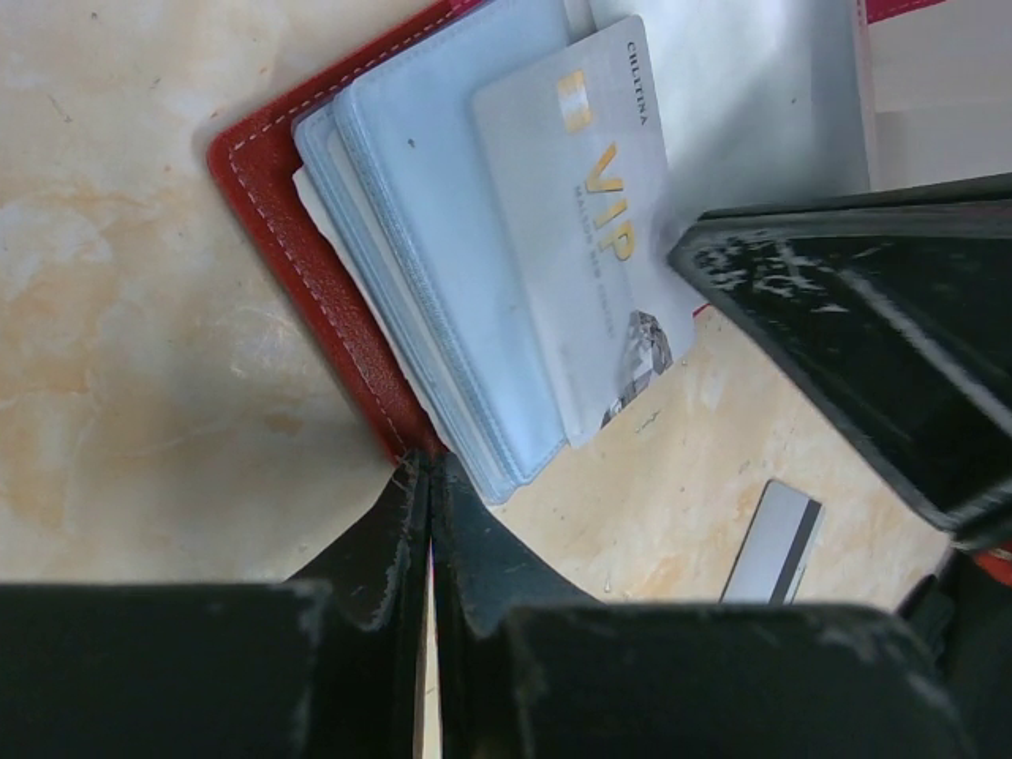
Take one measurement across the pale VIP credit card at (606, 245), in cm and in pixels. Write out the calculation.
True span ≈ 8.4 cm
Edge pixels: (554, 54), (645, 387)
Apparent span = √((645 − 554)² + (387 − 54)²) = 345 px
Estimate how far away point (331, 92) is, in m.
0.124
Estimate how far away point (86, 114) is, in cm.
10.5
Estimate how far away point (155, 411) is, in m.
0.121
